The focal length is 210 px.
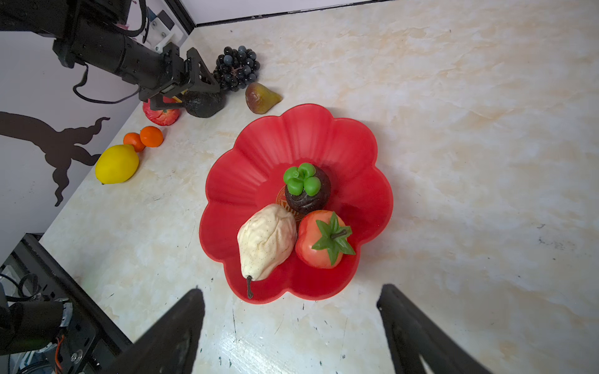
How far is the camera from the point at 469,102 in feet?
0.957

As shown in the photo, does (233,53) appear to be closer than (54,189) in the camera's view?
Yes

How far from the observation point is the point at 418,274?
230 millimetres

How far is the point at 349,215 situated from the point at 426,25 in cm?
36.1

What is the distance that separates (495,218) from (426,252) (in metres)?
0.080

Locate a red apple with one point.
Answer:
(161, 112)

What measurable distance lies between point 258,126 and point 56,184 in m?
0.601

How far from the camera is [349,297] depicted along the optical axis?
0.243m

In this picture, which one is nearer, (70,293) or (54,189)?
(70,293)

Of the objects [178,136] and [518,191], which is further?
[178,136]

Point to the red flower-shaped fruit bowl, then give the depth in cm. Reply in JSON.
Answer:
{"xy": [291, 136], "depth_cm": 33.8}

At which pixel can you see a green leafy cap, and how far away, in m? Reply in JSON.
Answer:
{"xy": [319, 241], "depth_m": 0.209}

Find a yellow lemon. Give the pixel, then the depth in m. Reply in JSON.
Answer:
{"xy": [117, 164], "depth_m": 0.435}

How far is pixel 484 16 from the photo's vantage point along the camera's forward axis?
0.343 m

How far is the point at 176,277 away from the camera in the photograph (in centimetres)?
32.8

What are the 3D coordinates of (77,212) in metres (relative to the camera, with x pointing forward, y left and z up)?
(0.483, 0.494, -0.070)

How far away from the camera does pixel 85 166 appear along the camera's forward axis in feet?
1.919

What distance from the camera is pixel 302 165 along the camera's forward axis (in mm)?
265

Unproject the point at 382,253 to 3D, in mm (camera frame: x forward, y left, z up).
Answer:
(250, -108, -82)

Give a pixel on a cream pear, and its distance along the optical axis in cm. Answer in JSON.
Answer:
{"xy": [266, 240], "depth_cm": 23.4}

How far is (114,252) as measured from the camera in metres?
0.393

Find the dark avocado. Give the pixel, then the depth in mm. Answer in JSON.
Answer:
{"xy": [204, 105], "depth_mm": 444}

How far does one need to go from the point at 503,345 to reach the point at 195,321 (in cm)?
26.5
